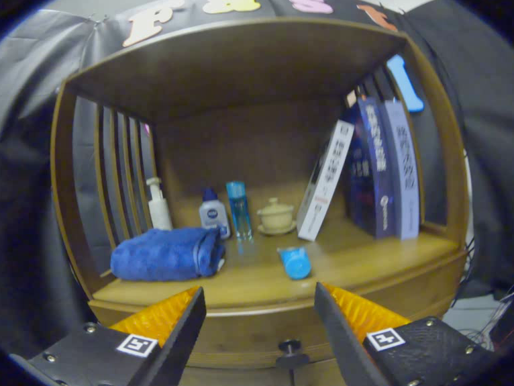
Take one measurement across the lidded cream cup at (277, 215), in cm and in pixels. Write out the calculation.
Physical size ≈ 7.5 cm
Edge pixels: (258, 217), (295, 215)
Size in pixels = sqrt((295 - 258)^2 + (217 - 215)^2) = 37 px
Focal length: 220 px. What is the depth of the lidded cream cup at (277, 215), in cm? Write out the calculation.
Depth = focal length * physical size / size in pixels = 220 * 7.5 / 37 = 44.6 cm
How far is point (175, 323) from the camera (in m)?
0.091
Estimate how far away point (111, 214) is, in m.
0.311
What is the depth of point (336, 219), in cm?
50.5
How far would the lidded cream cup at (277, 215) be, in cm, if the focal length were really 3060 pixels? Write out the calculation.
Depth = focal length * physical size / size in pixels = 3060 * 7.5 / 37 = 620.3 cm
